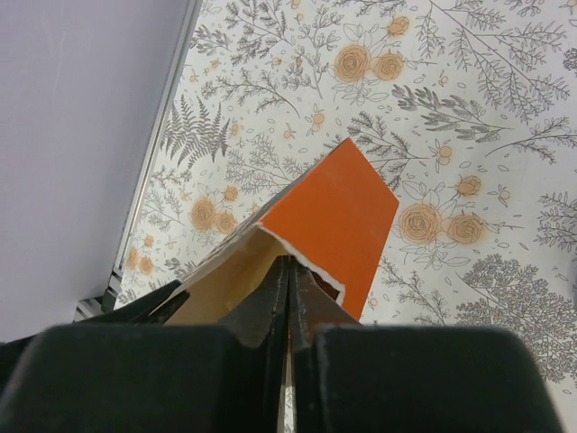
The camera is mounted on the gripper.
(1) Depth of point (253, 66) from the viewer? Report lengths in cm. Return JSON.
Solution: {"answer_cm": 43.3}
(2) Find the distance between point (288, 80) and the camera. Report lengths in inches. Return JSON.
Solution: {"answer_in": 16.1}
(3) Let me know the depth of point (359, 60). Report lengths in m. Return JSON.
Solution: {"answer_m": 0.368}
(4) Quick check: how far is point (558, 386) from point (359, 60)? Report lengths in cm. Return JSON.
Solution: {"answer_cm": 34.9}
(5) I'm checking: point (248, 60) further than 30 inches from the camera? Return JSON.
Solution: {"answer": false}
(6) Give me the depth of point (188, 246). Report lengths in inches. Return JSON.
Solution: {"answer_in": 19.4}
